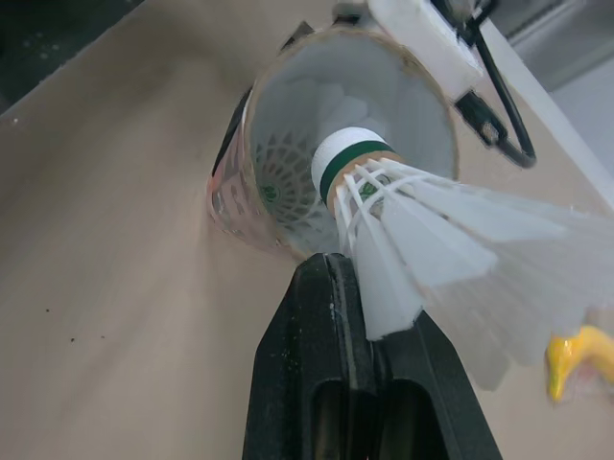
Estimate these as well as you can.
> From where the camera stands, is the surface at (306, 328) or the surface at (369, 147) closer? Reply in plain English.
Should be the surface at (306, 328).
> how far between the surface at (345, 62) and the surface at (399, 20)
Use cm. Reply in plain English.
Around 3 cm, point to point.
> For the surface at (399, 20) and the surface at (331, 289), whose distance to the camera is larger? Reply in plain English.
The surface at (399, 20) is the more distant one.
